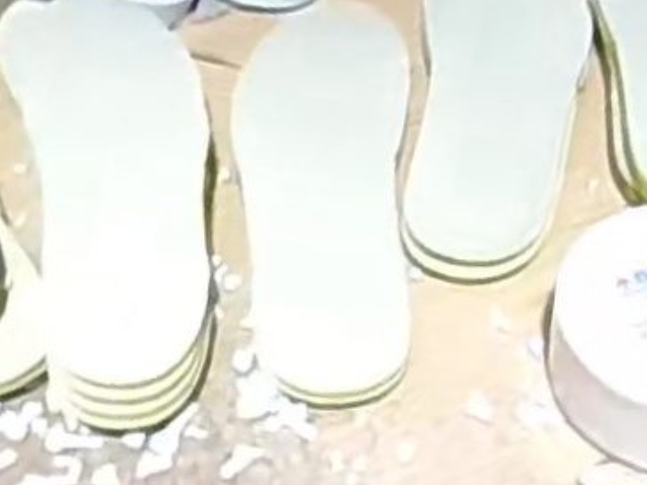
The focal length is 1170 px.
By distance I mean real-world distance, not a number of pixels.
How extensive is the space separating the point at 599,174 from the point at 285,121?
0.155 meters

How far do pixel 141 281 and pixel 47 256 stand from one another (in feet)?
0.148

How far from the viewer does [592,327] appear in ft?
1.480

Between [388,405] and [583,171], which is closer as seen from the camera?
[388,405]

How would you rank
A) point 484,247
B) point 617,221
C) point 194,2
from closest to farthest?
point 617,221 < point 484,247 < point 194,2

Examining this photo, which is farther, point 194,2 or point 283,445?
point 194,2

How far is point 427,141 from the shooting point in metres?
0.576

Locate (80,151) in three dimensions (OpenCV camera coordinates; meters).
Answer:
(-0.114, -0.042, 0.549)

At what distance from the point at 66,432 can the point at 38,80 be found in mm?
191

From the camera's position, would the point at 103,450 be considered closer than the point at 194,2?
Yes

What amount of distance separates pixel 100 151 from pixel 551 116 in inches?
8.65

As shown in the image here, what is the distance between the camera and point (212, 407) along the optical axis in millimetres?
498

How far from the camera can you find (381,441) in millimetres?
480

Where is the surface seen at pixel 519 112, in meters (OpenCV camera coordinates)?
(0.097, -0.064, 0.586)

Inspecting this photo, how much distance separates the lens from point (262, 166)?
570 mm

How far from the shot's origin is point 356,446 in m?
0.479

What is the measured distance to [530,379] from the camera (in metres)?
0.493

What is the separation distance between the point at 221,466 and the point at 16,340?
0.355 feet

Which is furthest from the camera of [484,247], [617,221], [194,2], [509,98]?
[194,2]

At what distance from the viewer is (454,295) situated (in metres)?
0.518

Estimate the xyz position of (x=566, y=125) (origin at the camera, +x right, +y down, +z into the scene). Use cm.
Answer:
(11.8, -5.7, 57.9)

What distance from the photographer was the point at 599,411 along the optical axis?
0.483 m

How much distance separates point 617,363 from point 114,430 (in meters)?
0.208
